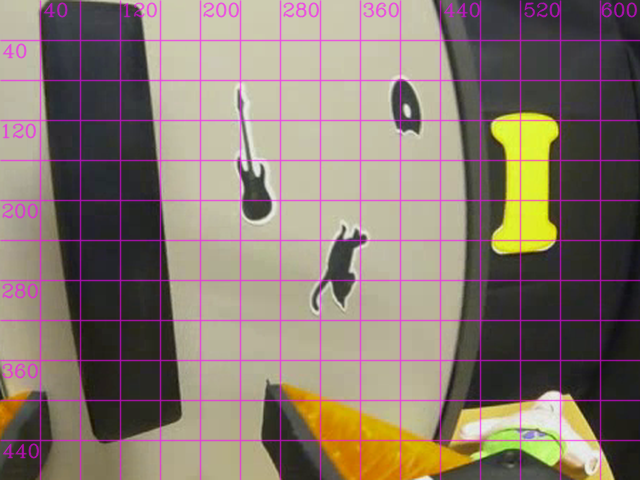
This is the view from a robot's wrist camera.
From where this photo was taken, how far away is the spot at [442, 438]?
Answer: 19.0 centimetres
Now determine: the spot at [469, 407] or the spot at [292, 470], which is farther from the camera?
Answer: the spot at [469, 407]
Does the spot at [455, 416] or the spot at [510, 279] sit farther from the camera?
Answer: the spot at [510, 279]
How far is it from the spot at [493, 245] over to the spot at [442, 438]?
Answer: 21.6 centimetres
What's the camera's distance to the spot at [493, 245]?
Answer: 36.6 centimetres
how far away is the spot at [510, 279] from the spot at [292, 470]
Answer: 31.6 centimetres
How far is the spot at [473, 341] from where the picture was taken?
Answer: 17.5 centimetres
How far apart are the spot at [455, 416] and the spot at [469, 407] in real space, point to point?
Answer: 25.4 centimetres
